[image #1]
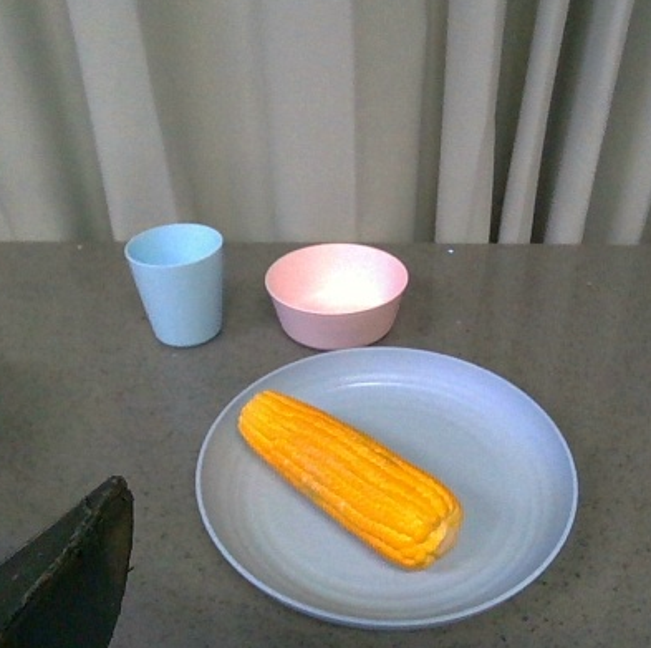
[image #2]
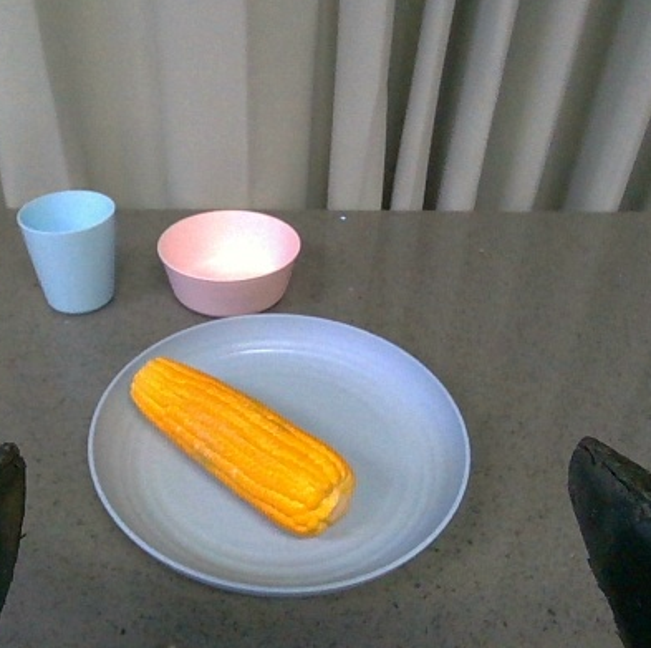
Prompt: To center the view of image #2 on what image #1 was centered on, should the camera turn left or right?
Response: left

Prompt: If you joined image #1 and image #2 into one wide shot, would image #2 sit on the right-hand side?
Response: yes

